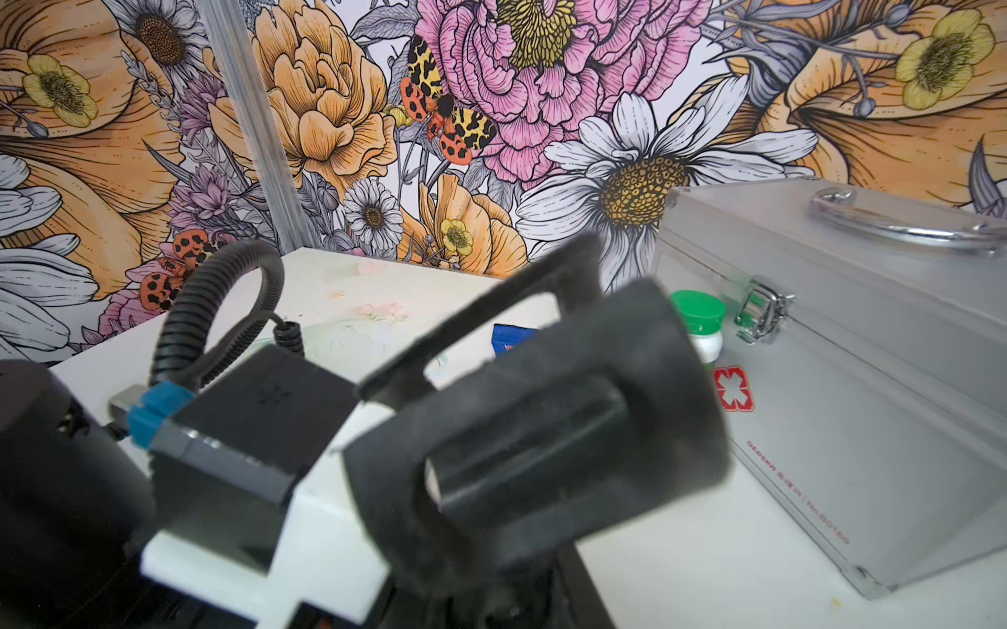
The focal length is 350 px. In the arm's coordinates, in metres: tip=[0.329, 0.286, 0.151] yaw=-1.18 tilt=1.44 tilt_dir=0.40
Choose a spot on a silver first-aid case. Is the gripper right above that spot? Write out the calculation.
Silver first-aid case: pixel (872, 354)
Where the gripper would land: (496, 530)
Offset right in the image: about 0.198 m
Offset up in the image: about 0.099 m
Image right, in the arm's axes = (cos(yaw), sin(yaw)) = (cos(-1.18), sin(-1.18)) = (0.381, -0.925)
Image up, in the arm's axes = (-sin(yaw), cos(yaw)) = (0.925, 0.381)
Move = offset right * image right + offset up * image up = 0.198 * (0.381, -0.925) + 0.099 * (0.925, 0.381) = (0.167, -0.145) m
Target = tip + move = (0.329, 0.286) + (0.167, -0.145) = (0.496, 0.141) m
Length of the move = sqrt(0.167^2 + (-0.145)^2) = 0.221 m
Lined up (within 0.02 m)? 0.221 >= 0.02, so no
